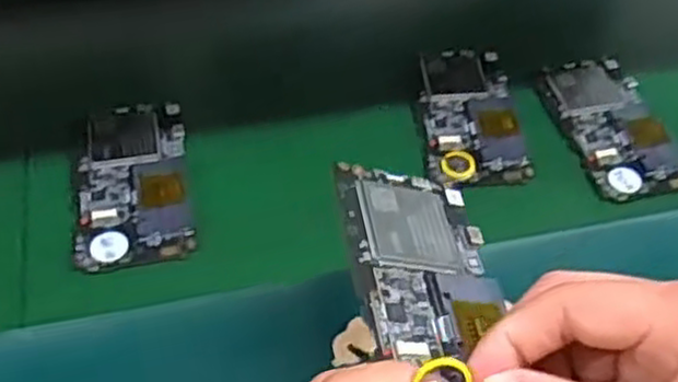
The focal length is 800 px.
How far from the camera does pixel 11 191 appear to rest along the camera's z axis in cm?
47.8

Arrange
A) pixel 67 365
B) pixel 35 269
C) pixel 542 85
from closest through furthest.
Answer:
pixel 67 365
pixel 35 269
pixel 542 85

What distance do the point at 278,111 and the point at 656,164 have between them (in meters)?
0.39

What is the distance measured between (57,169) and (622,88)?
368mm

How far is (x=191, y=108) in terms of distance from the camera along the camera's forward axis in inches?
29.33

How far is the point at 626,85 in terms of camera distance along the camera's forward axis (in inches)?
21.25

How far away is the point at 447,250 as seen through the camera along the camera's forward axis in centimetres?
33.3

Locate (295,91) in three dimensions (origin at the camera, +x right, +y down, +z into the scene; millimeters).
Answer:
(-41, -96, 778)

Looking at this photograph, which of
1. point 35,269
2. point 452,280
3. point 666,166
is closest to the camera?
point 452,280

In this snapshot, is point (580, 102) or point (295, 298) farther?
point (580, 102)

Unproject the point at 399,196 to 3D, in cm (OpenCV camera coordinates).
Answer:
(2.6, 0.2, 34.2)

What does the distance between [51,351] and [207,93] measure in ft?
1.28

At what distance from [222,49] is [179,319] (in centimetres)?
38.2

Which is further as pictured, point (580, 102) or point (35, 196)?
point (580, 102)

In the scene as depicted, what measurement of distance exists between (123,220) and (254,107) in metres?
0.33

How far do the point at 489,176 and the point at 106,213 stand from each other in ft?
0.75

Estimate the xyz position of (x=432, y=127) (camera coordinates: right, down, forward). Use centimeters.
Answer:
(6.0, -4.1, 51.7)

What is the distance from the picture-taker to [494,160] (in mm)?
495

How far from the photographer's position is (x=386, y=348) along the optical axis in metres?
0.29

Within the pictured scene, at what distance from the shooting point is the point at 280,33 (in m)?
0.76

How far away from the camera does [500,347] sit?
26.6 centimetres

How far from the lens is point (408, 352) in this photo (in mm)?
290

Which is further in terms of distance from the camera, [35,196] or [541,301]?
[35,196]
